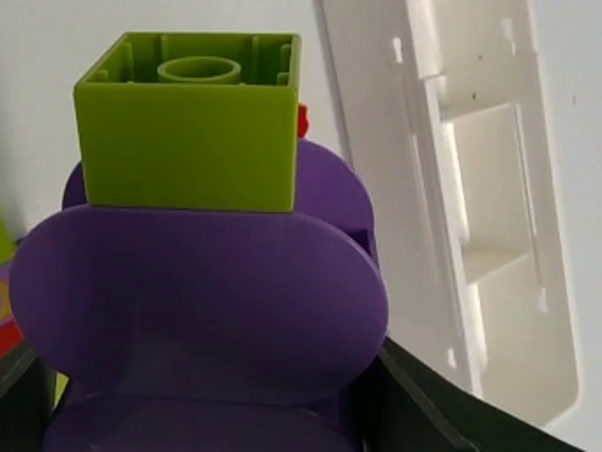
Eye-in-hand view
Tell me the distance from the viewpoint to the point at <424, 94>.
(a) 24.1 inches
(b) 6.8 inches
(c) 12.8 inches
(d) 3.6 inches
c
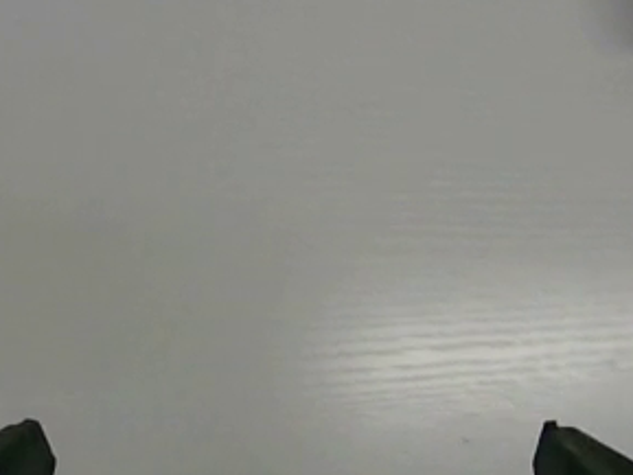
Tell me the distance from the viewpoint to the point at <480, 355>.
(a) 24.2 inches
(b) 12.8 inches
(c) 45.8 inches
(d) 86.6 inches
b
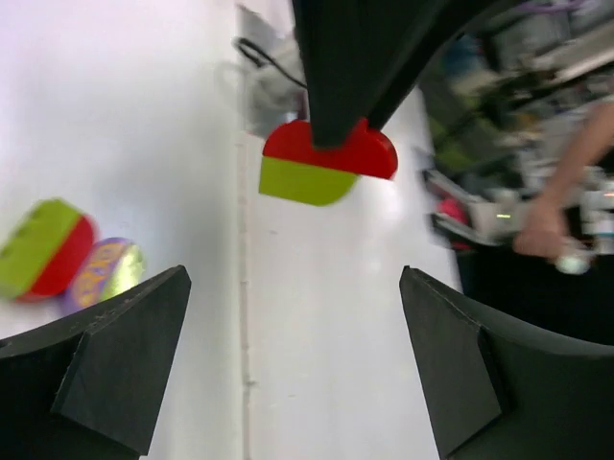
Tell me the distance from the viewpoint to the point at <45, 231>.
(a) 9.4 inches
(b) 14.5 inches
a
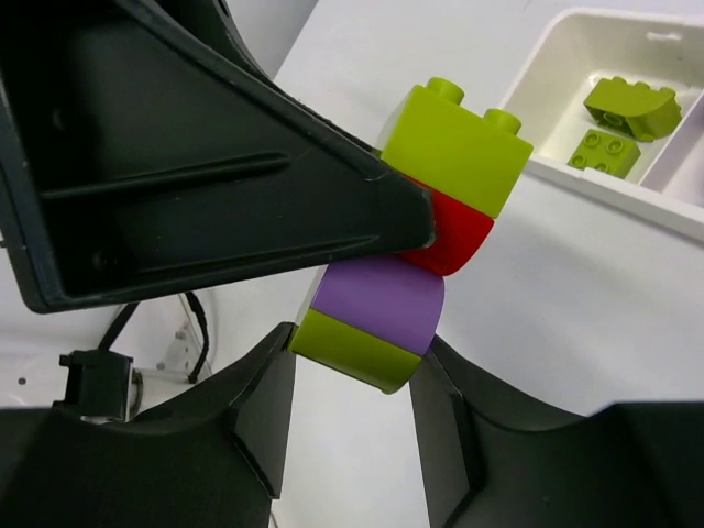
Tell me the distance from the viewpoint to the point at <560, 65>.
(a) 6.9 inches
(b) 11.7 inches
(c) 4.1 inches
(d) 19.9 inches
b
